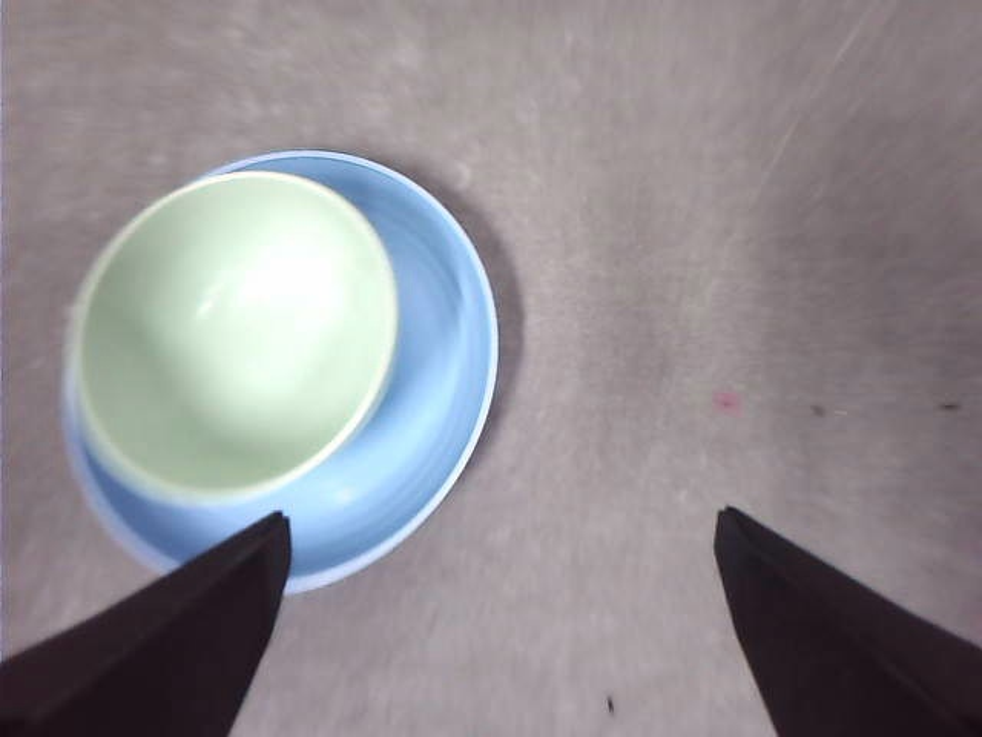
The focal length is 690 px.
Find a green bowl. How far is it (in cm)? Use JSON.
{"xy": [233, 329], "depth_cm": 34.3}
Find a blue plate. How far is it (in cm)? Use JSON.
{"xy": [373, 492], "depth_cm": 31.2}
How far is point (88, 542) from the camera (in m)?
0.329
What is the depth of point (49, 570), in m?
0.327
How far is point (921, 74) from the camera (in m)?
0.335
